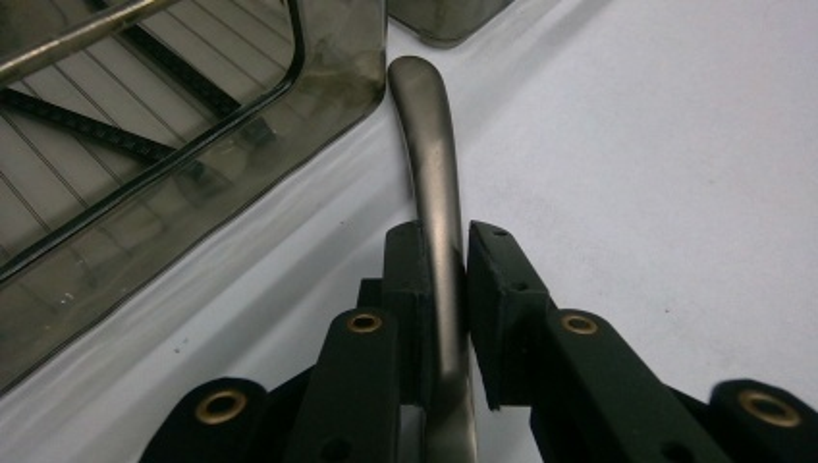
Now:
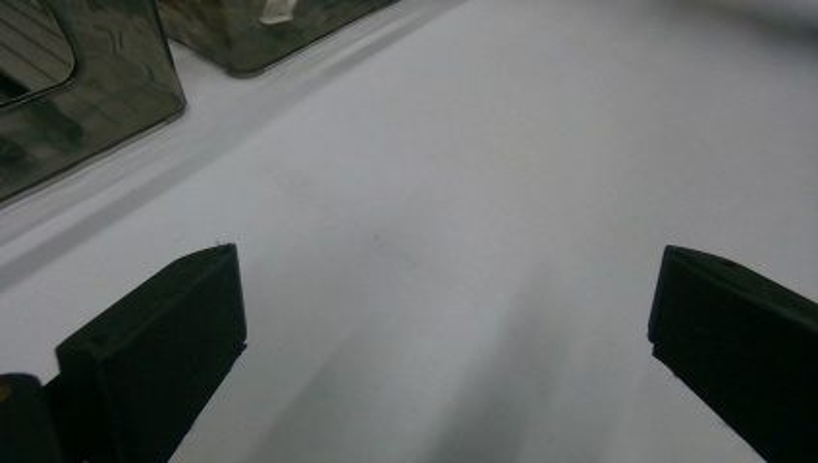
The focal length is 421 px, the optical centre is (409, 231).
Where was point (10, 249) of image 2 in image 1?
[218, 310]
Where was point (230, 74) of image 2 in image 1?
[425, 42]
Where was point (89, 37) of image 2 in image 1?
[315, 21]
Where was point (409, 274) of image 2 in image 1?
[723, 374]
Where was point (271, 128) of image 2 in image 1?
[492, 128]
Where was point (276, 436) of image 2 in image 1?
out of view
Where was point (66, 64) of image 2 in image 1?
[280, 67]
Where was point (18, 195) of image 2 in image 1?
[213, 231]
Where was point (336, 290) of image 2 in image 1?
hidden
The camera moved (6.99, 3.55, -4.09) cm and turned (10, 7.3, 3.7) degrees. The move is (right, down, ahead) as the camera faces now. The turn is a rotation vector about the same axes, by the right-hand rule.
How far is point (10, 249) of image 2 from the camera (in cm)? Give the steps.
Match in image 1: (218, 310)
Lens distortion: small
Corrected for the turn = (218, 310) rotated by (-10, -7.3, -3.7) degrees = (145, 414)
Shift in y = 414 - 249 = 165 px
Pixels from centre = 414 - 231 = 183 px
Depth = (focal length × move down - pixels from centre × move ahead) / shift = (421 × 3.55 - 183 × (-4.09)) / 165 = (1494.55 - (-748.47)) / 165 = 2243.02 / 165 = 13.6 cm
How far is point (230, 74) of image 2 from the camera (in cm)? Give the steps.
Match in image 1: (425, 42)
Lens distortion: small
Corrected for the turn = (425, 42) rotated by (-10, -7.3, -3.7) degrees = (362, 125)
Shift in x = 362 - 230 = 132 px
Pixels from centre = 362 - 409 = -47 px
Depth = (focal length × move right - pixels from centre × move ahead) / shift = (421 × 6.99 - (-47) × (-4.09)) / 132 = (2942.79 - 192.23) / 132 = 2750.56 / 132 = 20.8 cm
